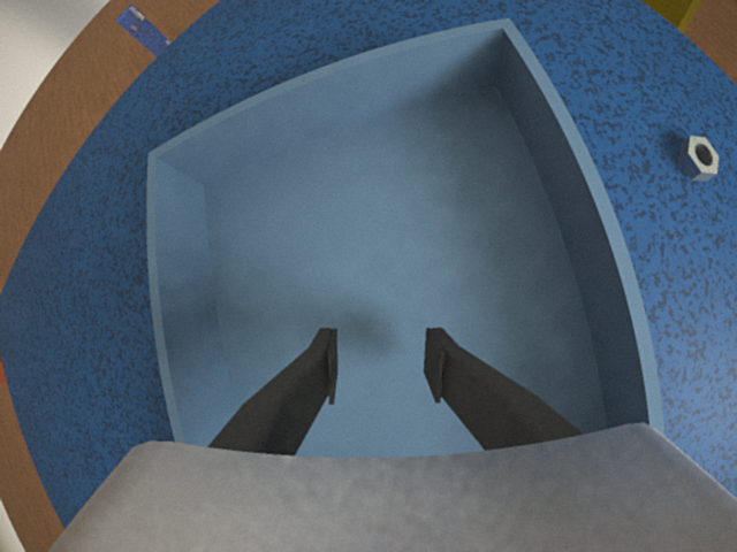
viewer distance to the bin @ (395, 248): 19.2 centimetres
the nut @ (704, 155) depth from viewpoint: 15.0 centimetres
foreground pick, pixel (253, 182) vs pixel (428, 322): pixel (428, 322)
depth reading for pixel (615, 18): 18.2 centimetres
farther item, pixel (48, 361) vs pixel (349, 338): pixel (48, 361)
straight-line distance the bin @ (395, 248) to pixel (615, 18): 26.1 centimetres
